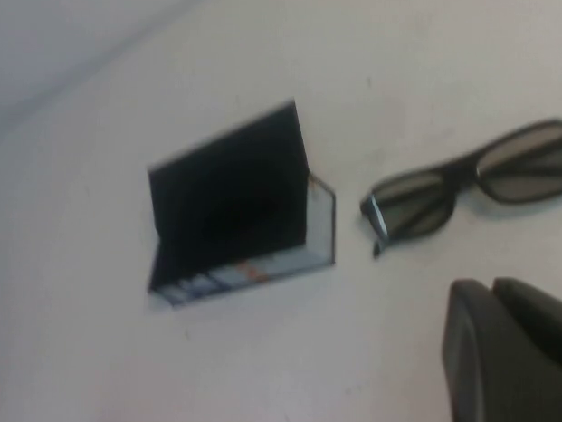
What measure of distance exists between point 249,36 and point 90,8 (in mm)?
222

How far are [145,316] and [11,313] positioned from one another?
0.871ft

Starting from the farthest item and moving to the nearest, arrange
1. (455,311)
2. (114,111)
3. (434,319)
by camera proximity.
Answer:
(114,111) → (434,319) → (455,311)

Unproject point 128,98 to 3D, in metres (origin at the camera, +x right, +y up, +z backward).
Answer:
(-0.216, 0.159, -0.773)

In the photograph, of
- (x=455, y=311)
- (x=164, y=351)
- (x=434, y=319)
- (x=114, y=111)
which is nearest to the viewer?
(x=455, y=311)

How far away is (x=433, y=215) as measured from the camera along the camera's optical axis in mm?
357

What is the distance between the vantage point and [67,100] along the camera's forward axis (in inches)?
35.97

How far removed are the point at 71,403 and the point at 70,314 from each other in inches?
4.30

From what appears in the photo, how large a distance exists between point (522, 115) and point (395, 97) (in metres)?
0.112

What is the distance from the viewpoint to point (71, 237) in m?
0.674

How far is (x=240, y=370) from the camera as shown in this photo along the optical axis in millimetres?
401

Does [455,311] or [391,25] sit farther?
[391,25]

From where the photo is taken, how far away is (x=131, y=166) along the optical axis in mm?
667

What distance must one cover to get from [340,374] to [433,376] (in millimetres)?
61

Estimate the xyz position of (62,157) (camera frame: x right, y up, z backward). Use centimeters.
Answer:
(-32.7, 8.1, -81.9)

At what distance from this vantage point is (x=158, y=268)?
47.1 centimetres

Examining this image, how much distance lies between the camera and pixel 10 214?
0.835 meters

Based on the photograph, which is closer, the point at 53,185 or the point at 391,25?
the point at 391,25

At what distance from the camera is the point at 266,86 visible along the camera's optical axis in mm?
576

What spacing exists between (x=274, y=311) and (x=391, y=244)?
0.336 ft

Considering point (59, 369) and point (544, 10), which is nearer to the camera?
point (544, 10)

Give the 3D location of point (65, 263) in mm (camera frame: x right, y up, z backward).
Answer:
(-257, -62, -650)

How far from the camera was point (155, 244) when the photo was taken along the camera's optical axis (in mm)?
551
